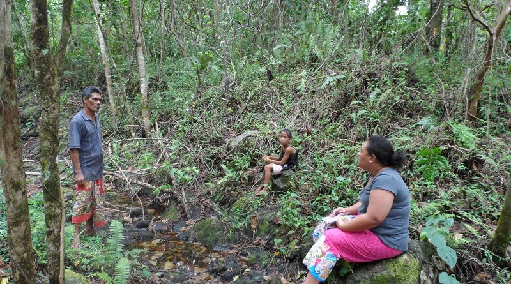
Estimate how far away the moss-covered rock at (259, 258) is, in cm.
447.3
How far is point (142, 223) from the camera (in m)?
5.562
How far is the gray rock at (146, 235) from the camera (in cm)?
529.3
